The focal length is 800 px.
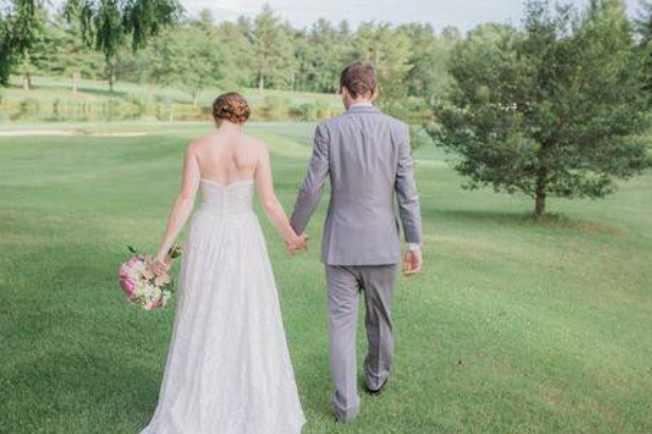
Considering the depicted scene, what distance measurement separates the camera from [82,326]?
8.34m

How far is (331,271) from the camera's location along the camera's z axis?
239 inches

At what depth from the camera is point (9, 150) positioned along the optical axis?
37.8 meters

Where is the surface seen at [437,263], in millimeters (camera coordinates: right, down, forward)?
(1863, 776, 13439)

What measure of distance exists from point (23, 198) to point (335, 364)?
57.3 ft

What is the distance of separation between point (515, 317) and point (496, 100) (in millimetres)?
9816

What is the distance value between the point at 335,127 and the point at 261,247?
1.08 m

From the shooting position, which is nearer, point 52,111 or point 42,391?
point 42,391

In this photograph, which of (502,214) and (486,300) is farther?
(502,214)

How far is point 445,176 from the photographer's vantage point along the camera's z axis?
106ft

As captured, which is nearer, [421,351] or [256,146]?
[256,146]

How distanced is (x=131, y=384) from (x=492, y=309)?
5303 millimetres

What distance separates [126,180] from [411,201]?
22950 mm

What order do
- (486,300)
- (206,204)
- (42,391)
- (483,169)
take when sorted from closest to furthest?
1. (206,204)
2. (42,391)
3. (486,300)
4. (483,169)

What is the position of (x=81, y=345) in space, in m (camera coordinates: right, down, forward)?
(-2.40, 1.26, 7.65)

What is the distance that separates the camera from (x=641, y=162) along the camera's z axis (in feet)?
60.1

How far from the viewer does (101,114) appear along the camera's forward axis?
223 feet

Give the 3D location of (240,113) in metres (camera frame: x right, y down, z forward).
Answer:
(-0.57, -0.69, 5.30)

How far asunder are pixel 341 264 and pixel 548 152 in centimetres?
1373

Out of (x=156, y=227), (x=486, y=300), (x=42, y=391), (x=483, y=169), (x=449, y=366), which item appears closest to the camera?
(x=42, y=391)

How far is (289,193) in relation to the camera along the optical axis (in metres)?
24.4

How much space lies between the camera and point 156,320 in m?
8.73

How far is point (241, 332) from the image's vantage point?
530 centimetres
